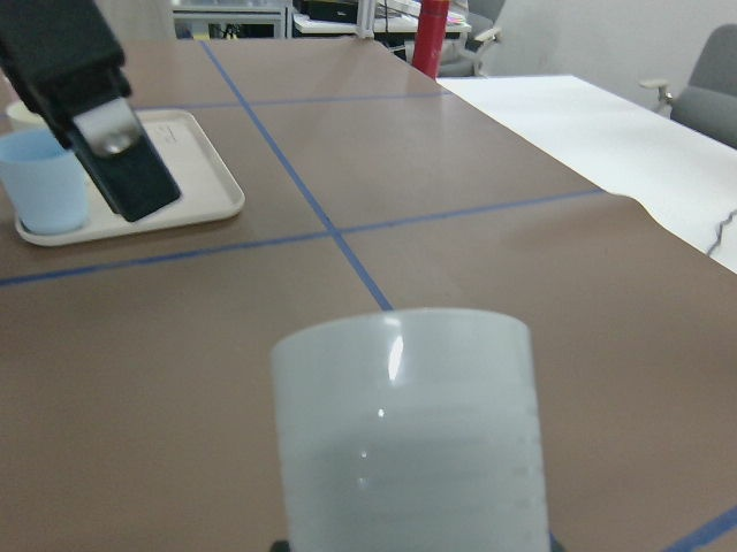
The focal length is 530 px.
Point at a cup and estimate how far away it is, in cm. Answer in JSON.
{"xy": [408, 424], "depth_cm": 11.3}
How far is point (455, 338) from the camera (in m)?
0.119
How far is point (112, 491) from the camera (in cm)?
31.4
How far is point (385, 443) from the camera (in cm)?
11.3
